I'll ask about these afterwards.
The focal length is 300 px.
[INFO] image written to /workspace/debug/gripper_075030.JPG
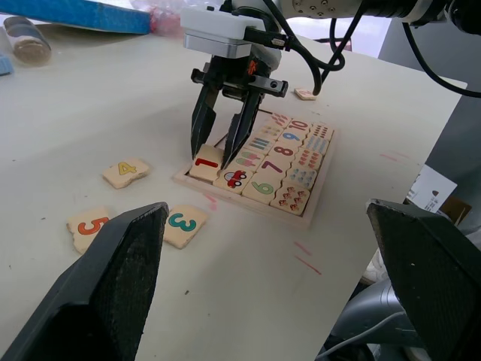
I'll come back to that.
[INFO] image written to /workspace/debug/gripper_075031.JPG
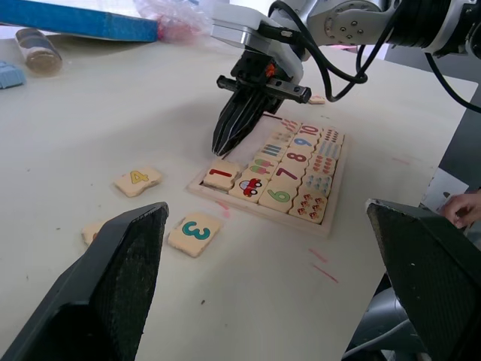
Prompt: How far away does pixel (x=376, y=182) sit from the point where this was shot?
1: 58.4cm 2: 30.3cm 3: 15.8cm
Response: 2

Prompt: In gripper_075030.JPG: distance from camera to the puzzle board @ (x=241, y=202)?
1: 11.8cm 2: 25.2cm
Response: 2

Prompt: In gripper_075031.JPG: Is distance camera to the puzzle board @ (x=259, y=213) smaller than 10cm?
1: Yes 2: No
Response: 2

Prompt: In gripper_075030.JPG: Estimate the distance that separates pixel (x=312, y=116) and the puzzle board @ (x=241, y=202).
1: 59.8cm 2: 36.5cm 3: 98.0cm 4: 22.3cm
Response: 4

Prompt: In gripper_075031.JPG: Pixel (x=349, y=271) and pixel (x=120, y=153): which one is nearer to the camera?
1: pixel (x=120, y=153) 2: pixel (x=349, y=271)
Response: 2

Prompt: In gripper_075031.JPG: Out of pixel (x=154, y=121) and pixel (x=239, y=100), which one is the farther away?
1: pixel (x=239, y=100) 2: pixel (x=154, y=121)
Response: 2

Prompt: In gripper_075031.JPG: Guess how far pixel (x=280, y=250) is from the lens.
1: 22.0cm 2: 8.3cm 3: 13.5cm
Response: 1

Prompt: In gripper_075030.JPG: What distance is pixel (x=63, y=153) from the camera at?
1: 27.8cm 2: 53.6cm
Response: 1

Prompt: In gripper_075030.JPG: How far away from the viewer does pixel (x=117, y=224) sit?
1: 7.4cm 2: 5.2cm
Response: 1

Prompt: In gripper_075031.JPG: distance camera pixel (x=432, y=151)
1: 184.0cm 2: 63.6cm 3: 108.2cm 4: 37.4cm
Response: 4

